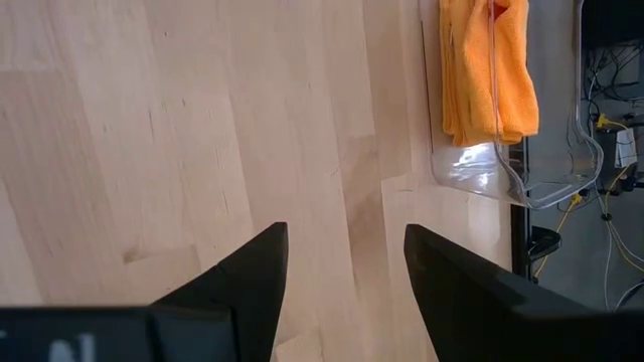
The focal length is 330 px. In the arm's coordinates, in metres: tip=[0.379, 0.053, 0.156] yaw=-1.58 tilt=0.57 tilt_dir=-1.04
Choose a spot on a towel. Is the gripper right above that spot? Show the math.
Towel: at (470, 110)
Spot straight below the gripper: (229, 190)
Offset right in the picture ~ 0.229 m
Offset up in the picture ~ 0.074 m
Picture right, in the arm's axes = (cos(yaw), sin(yaw)) = (cos(-1.58), sin(-1.58)) = (-0.009, -1.000)
Picture up, in the arm's axes = (-sin(yaw), cos(yaw)) = (1.000, -0.009)
Move = offset right * picture right + offset up * picture up = 0.229 * (-0.009, -1.000) + 0.074 * (1.000, -0.009) = (0.072, -0.230) m
Goal = tip + move = (0.379, 0.053) + (0.072, -0.230) = (0.451, -0.177) m
Distance to move = sqrt(0.072**2 + (-0.230)**2) = 0.241 m
Lined up (within 0.02 m)? 0.241 >= 0.02, so no
